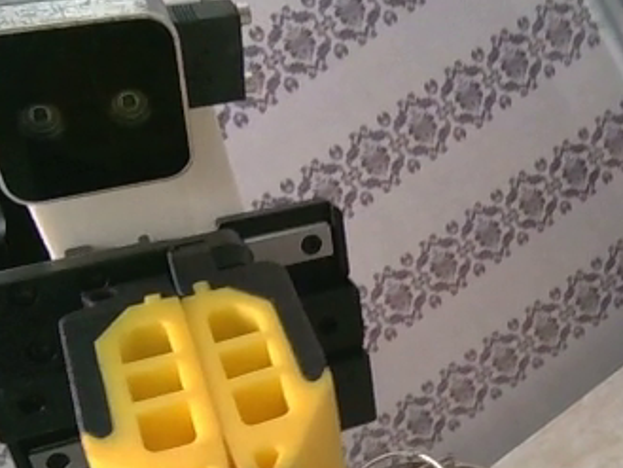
For my depth test, please say which of pixel [500, 444] and pixel [161, 332] is the farther object. Seen from the camera, of pixel [500, 444] and pixel [161, 332] the further one is pixel [500, 444].
Quick one: depth of pixel [413, 334]? Looking through the camera, pixel [413, 334] is about 806 mm away.
What distance is there between pixel [500, 444] and pixel [413, 334]? From pixel [500, 444] to pixel [413, 334] it is 173 mm.
Distance of pixel [161, 332] relative to pixel [252, 324]? A string stretched from pixel [252, 324] to pixel [161, 332] would measure 20 mm.
